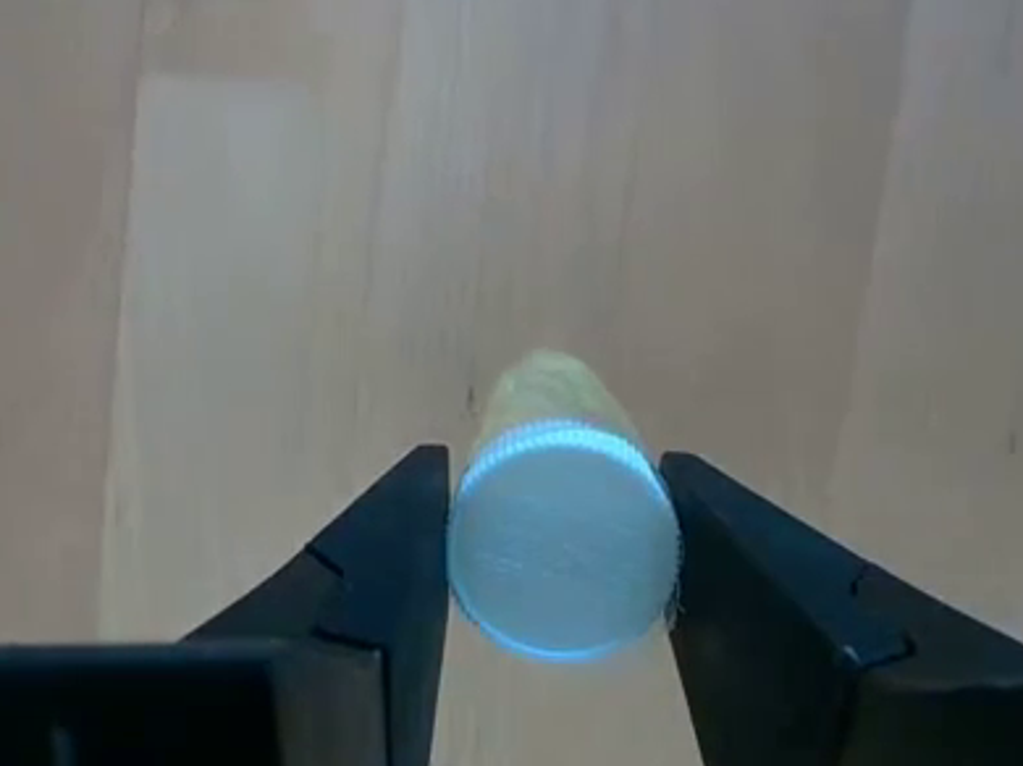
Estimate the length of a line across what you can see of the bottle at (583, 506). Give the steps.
Real span ~ 2.4 cm
Edges: (453, 499), (673, 512)
Span in pixels = sqrt((673 - 453)**2 + (512 - 499)**2) = 220 px
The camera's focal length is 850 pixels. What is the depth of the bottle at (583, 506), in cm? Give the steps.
Depth = focal length * real span / span in pixels = 850 * 2.4 / 220 = 9.3 cm
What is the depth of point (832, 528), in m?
0.165
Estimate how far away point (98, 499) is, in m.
0.165
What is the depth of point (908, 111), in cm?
15.6
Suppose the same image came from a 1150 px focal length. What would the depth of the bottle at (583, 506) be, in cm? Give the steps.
Depth = focal length * real span / span in pixels = 1150 * 2.4 / 220 = 12.5 cm
